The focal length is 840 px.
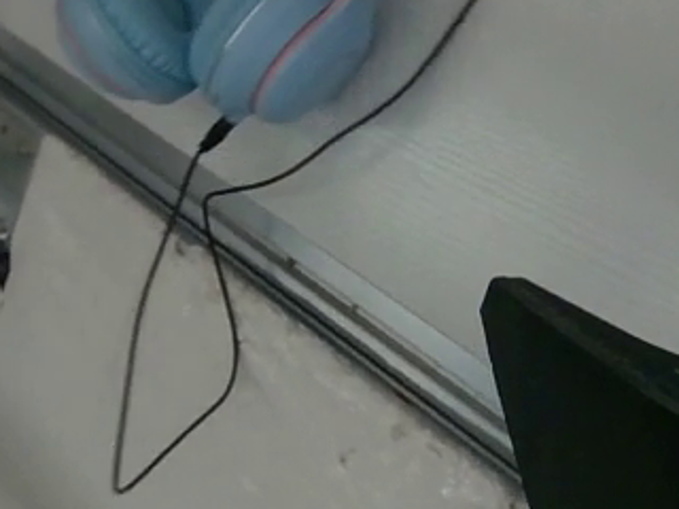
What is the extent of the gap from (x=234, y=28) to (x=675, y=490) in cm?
26.2

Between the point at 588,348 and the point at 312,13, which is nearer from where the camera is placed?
the point at 588,348

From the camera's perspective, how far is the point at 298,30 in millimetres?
321

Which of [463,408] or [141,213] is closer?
[463,408]

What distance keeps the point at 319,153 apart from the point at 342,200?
27mm

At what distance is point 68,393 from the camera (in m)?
0.540

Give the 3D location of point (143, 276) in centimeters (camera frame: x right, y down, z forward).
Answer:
(-11.7, 1.3, 49.2)

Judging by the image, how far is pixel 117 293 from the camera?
0.505 meters

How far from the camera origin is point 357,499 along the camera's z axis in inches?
16.47

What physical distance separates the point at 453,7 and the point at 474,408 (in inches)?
7.04

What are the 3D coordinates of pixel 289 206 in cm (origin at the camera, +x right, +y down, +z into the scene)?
(-2.7, -2.5, 43.4)

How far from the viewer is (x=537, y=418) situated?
132 millimetres

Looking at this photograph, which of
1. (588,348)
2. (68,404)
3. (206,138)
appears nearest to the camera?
(588,348)

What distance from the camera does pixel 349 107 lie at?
40.8cm

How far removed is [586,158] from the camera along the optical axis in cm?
34.9

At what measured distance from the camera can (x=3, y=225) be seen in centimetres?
56.4

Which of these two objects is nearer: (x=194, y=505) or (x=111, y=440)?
(x=194, y=505)

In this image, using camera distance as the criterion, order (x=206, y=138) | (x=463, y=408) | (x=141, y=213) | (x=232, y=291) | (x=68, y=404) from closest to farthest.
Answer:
(x=463, y=408), (x=206, y=138), (x=232, y=291), (x=141, y=213), (x=68, y=404)

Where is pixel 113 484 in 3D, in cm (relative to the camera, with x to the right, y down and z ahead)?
(-14.1, 14.2, 52.1)

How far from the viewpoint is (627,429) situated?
103mm

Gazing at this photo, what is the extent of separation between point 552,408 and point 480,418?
0.265 metres

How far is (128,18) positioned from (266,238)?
0.487ft

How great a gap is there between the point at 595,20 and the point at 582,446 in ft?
0.869
